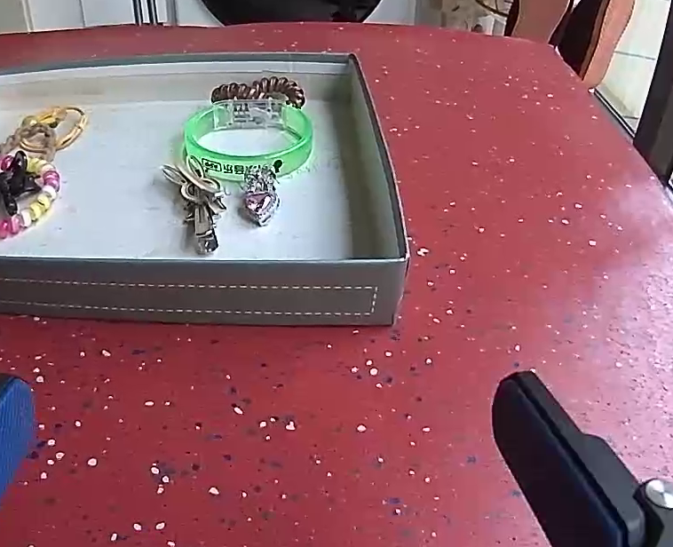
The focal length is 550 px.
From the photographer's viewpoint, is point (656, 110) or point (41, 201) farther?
point (656, 110)

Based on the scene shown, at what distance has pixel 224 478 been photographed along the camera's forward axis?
0.562ft

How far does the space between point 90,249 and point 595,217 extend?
0.271m

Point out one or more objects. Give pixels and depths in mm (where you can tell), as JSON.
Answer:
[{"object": "grey tray", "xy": [108, 289], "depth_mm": 201}, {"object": "green bangle", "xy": [248, 143]}]

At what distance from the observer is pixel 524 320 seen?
231 millimetres

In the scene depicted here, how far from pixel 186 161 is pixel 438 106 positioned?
18.7 centimetres

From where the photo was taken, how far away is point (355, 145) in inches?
12.61

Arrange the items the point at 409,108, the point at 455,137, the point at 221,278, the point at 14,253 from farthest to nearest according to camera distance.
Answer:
the point at 409,108, the point at 455,137, the point at 14,253, the point at 221,278

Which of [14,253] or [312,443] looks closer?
[312,443]

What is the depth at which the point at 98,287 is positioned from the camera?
19.9 cm

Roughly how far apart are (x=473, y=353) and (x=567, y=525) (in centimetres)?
13.8

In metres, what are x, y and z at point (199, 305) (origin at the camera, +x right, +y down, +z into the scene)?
(-0.053, 0.013, 0.209)

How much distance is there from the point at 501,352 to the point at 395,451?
65mm

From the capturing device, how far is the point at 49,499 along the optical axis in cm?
15.6

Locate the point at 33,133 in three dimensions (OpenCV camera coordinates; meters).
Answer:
(-0.196, -0.089, 0.308)

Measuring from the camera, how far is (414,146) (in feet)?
1.085

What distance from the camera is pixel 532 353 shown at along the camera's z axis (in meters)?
0.218

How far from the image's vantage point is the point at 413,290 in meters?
0.242
